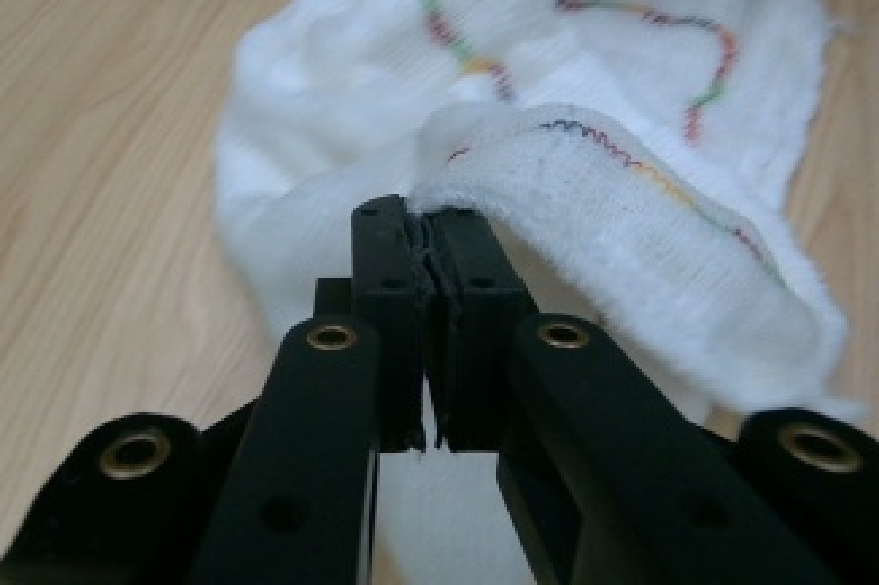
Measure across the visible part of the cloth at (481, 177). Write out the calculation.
Physical size ≈ 16.4 cm
Endpoints: (217, 177), (788, 177)
Size in pixels = 788 - 217 = 571 px
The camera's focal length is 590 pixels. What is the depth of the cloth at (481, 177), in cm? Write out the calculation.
Distance = focal length × physical size / size in pixels = 590 × 16.4 / 571 = 16.9 cm
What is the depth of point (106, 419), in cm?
15.7
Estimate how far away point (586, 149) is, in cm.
10.6
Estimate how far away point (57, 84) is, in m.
0.217
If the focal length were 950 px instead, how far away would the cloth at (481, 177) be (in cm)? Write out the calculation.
Distance = focal length × physical size / size in pixels = 950 × 16.4 / 571 = 27.3 cm
